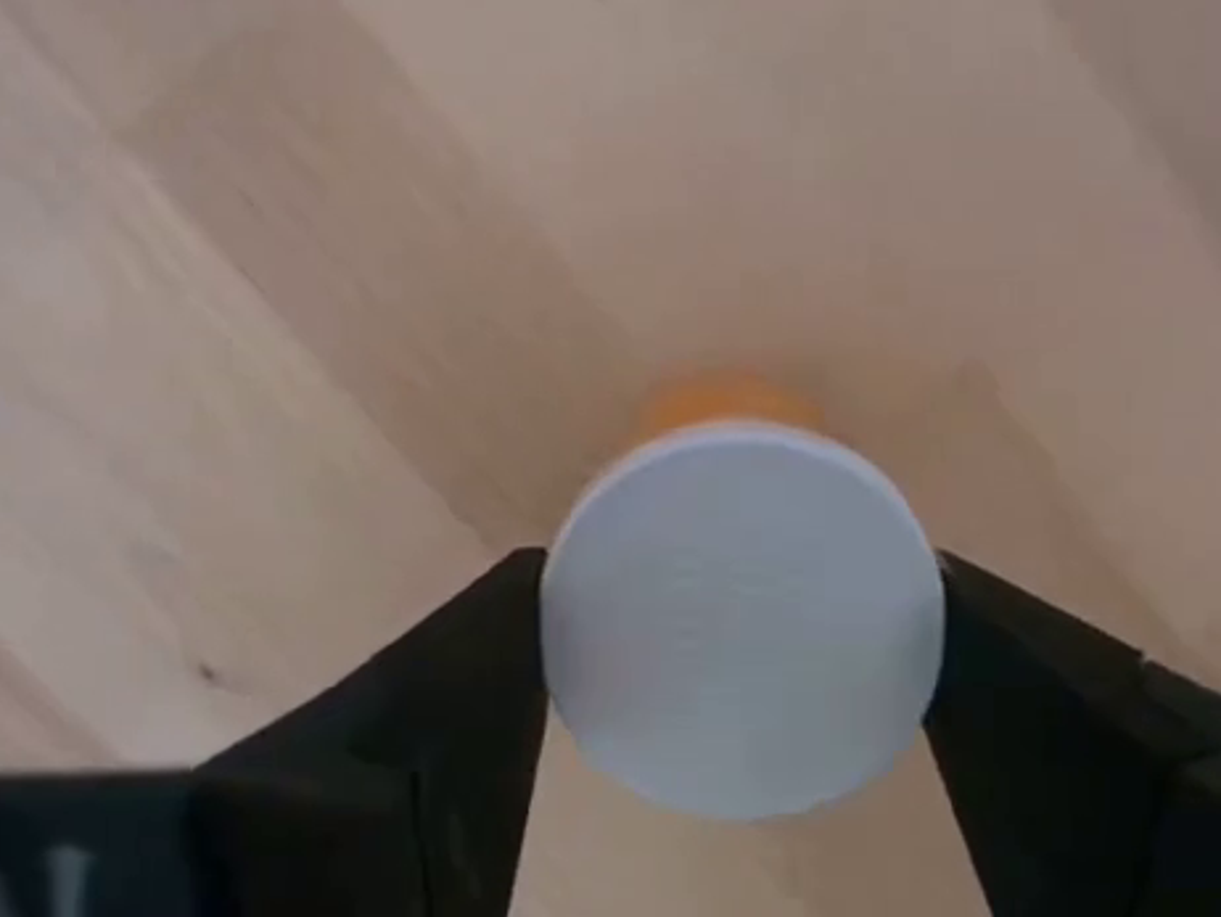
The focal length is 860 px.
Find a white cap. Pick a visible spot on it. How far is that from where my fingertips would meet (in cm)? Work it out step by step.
Where the fingertips would meet: pixel (736, 593), depth: about 10.9 cm
White cap: pixel (741, 574), depth: about 9.3 cm
Forward = object depth - fingertip depth = 9.3 - 10.9 = -1.6 cm
Right of the fingertips: about -0.1 cm
Down from the fingertips: about -0.5 cm
Total distance = sqrt(forward^2 + right^2 + down^2) = sqrt((-1.6)^2 + (-0.1)^2 + (-0.5)^2) = 1.7 cm
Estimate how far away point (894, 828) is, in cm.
18.2
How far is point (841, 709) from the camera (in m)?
0.095
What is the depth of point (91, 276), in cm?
16.1
